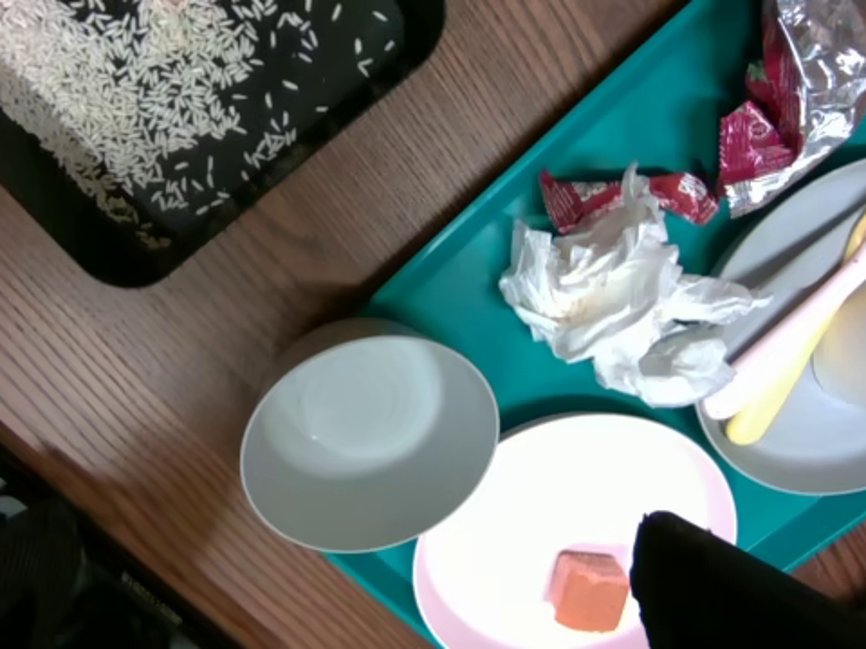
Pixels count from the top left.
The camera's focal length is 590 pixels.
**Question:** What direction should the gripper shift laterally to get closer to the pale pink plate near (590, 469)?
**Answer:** right

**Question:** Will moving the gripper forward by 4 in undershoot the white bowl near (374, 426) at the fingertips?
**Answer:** yes

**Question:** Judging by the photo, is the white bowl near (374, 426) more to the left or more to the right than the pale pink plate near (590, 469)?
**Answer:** left

